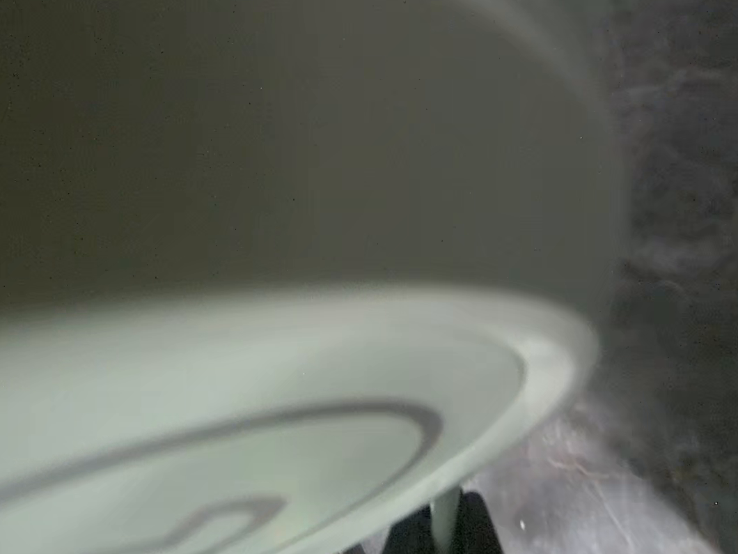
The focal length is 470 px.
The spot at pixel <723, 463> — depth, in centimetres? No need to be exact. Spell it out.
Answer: Seven centimetres.
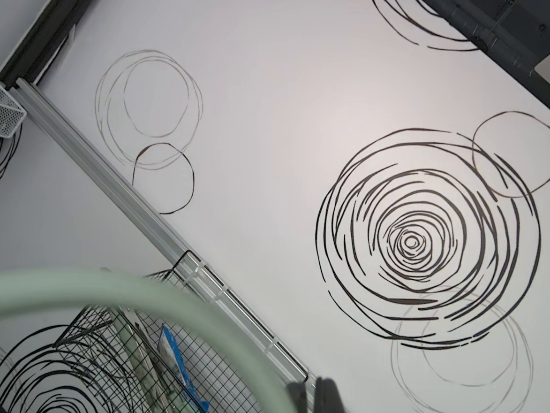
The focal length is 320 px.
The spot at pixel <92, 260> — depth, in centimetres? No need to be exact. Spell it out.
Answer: Sixty centimetres.
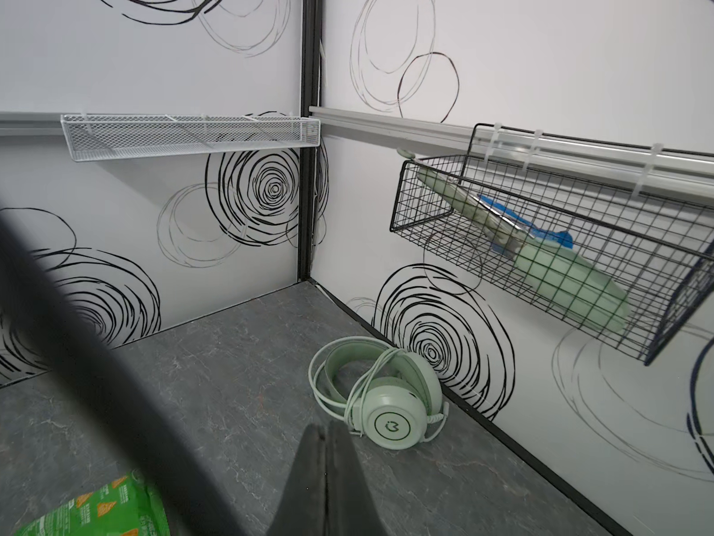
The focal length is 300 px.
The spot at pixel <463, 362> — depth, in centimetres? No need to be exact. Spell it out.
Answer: Sixty-one centimetres.
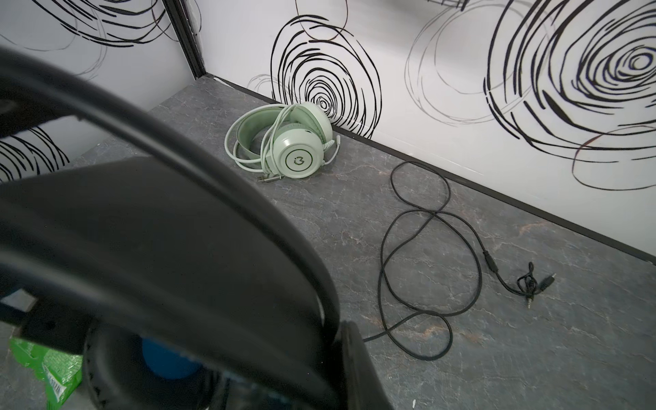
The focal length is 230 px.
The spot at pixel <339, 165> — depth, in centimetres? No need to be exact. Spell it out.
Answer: Fifty centimetres.
